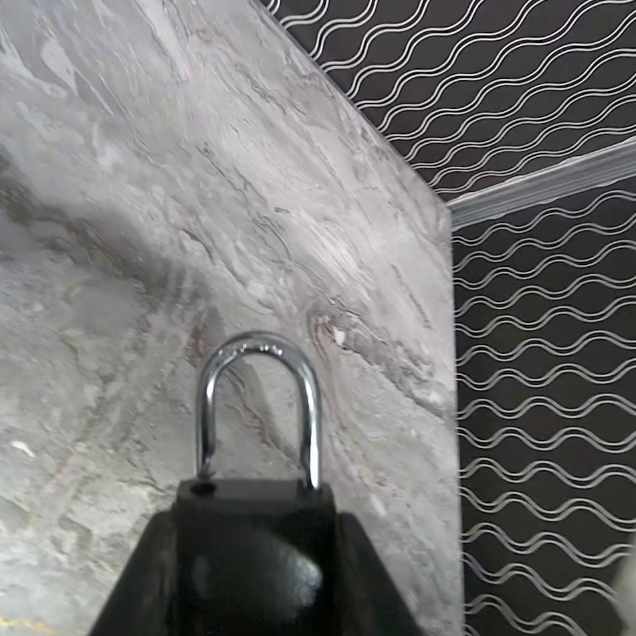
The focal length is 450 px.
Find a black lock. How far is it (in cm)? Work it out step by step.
Pixel: (253, 528)
Edge pixels: (175, 500), (329, 489)
Apparent size = sqrt((329 - 175)^2 + (500 - 489)^2) = 154 px
Physical size: about 3.1 cm
Distance = focal length * physical size / apparent size = 450 * 3.1 / 154 = 9.1 cm
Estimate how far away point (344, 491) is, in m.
0.459
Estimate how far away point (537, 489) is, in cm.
60.2
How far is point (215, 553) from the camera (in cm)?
8.2
